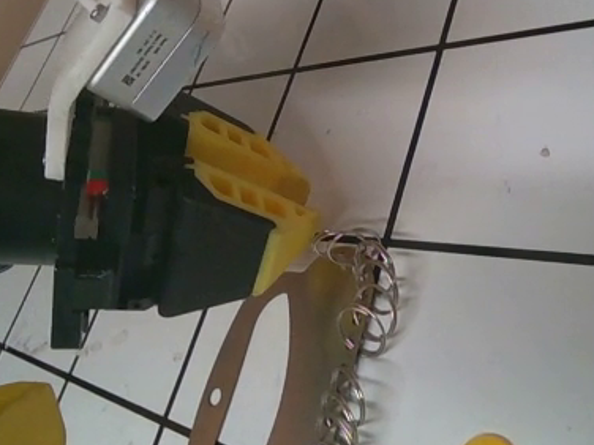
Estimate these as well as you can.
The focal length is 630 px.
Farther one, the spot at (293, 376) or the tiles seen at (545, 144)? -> the spot at (293, 376)
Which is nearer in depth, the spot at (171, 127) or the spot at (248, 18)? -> The spot at (171, 127).
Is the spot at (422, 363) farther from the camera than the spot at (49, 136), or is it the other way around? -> Farther: the spot at (422, 363)
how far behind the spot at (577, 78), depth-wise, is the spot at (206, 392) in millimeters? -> 66mm.
